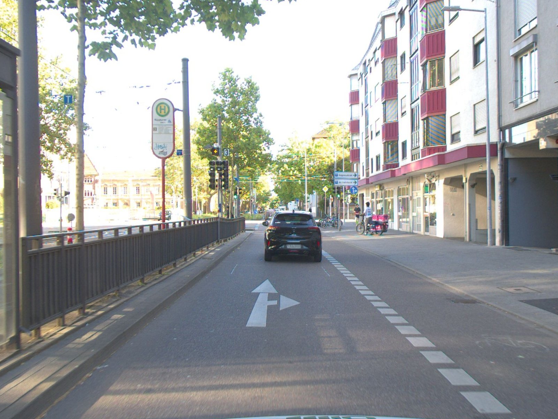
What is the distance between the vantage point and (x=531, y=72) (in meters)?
19.0

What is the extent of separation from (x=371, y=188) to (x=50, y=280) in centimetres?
4506

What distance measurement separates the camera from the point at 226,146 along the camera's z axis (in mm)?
33497

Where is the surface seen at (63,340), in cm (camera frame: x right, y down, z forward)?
(-216, 125, 576)

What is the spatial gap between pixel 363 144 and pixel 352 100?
16.3 feet

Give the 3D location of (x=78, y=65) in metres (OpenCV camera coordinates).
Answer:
(-3.02, -2.08, 8.65)

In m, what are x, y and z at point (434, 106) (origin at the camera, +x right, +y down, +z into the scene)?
(7.89, -4.97, 28.41)

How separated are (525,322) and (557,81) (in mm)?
11322

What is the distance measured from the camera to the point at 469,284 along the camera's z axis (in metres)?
11.5

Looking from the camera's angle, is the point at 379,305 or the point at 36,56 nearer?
the point at 36,56

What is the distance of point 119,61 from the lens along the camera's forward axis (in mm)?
8651

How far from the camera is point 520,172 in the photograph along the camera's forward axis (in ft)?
67.4

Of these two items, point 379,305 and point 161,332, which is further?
point 379,305

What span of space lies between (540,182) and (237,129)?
59.8 ft

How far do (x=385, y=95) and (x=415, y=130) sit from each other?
18.6 ft

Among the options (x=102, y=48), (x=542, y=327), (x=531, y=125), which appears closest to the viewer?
(x=542, y=327)

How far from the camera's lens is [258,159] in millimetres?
35803

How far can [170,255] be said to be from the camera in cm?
1181

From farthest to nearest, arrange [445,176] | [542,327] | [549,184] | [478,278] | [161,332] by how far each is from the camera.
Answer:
[445,176]
[549,184]
[478,278]
[542,327]
[161,332]

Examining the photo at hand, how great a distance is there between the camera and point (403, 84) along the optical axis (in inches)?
1449

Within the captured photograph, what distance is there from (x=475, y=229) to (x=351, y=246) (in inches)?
228

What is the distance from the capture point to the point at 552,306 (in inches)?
346

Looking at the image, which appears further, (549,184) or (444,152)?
(444,152)
